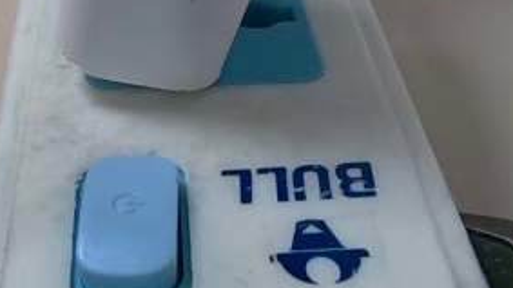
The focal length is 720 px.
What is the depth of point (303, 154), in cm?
8.4
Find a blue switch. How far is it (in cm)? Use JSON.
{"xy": [127, 252], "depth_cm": 7.1}
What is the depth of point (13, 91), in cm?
9.3
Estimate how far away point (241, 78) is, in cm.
9.3
